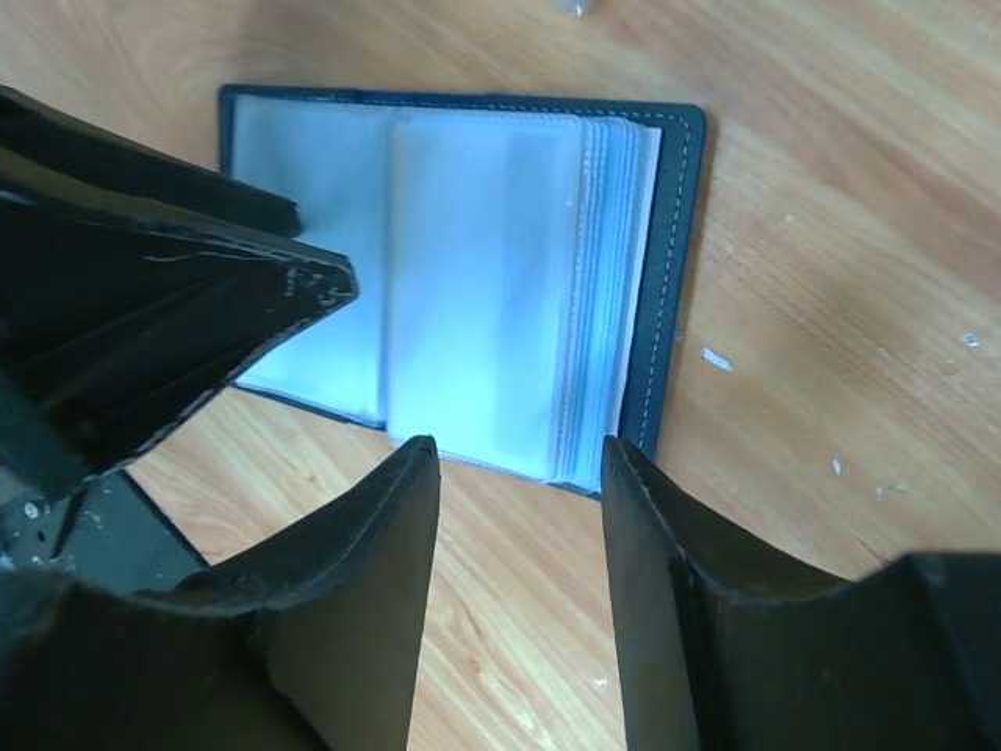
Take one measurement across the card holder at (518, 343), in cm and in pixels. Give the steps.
Real span: about 10.3 cm
Opposite edges: (445, 453), (463, 97)
Span in pixels = sqrt((463 - 445)^2 + (453 - 97)^2) = 356 px
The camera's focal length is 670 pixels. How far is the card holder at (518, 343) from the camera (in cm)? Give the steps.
Depth = focal length * real span / span in pixels = 670 * 10.3 / 356 = 19.4 cm
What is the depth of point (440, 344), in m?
0.20
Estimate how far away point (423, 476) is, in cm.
12.6
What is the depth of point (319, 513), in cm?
9.8
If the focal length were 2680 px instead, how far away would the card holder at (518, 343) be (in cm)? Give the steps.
Depth = focal length * real span / span in pixels = 2680 * 10.3 / 356 = 77.5 cm
